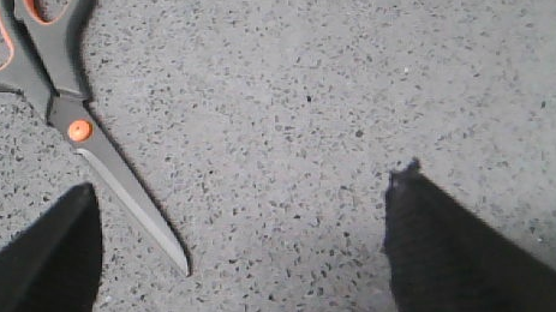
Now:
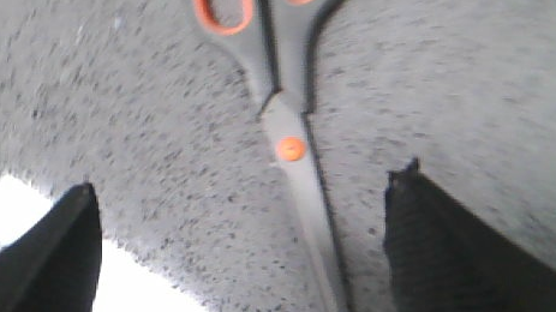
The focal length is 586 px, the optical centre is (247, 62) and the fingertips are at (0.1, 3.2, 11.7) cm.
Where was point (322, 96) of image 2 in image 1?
[97, 85]
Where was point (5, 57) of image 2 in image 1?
out of view
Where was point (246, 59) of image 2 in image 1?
[21, 81]
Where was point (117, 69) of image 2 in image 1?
out of view
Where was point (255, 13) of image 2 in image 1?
[17, 43]
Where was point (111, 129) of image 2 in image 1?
out of view
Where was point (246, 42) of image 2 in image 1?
[16, 68]
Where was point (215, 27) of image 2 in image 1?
out of view
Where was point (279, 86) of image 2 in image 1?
[56, 89]
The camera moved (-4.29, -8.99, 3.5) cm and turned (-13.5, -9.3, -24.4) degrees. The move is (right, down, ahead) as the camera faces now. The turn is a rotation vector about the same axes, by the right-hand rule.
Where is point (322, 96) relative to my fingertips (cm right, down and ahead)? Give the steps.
In image 1: (97, 85)
Lens distortion: small
Corrected for the turn = (97, 85) rotated by (13.5, 9.3, 24.4) degrees = (223, -94)
Shift in y = -94 − 96 = -190 px
Pixels from centre = -94 − 62 = -156 px
Depth = (focal length × move down − pixels from centre × move ahead) / shift = (586 × (-8.99) − (-156) × 3.5) / (-190) = (-5268.14 − (-546)) / (-190) = -4722.14 / (-190) = 24.9 cm
Right of the camera = (x − centre x) × depth / focal length = (322 − 247) × 24.9 / 586 = 3.2 cm
Down from the camera = (y − centre y) × depth / focal length = (96 − 62) × 24.9 / 586 = 1.4 cm
From the fingertips = (right, down, depth) − fingertips = (3.2, 1.4, 24.9) − (0.1, 3.2, 11.7) = (3.1, -1.8, 13.2) cm
Would the fingertips close on that exact spot? no
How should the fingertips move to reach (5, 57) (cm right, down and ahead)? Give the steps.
In image 1: out of view, so can't triangulate
Depth ≈ 27.8 cm
Right of the camera = (x − centre x) × depth / focal length = (5 − 247) × 27.8 / 586 = -11.5 cm
Down from the camera = (y − centre y) × depth / focal length = (57 − 62) × 27.8 / 586 = -0.2 cm
From the fingertips = (right, down, depth) − fingertips = (-11.5, -0.2, 27.8) − (0.1, 3.2, 11.7) = (-11.6, -3.4, 16.1) cm
Would the fingertips close on that exact spot? no
